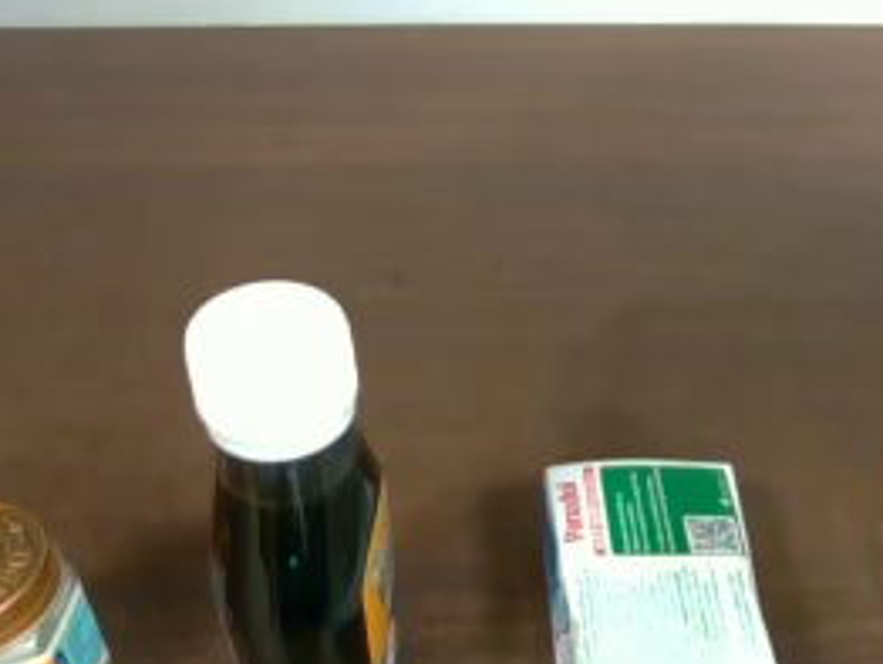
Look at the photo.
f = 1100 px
What's the camera's distance to the white cap at (271, 348), in m? Answer in a sentence. Answer: The picture puts the white cap at (271, 348) at a depth of 0.196 meters.
Jaw opening for the white cap at (271, 348), in m? Answer in a sentence. Answer: The white cap at (271, 348) is approximately 0.029 meters in width.
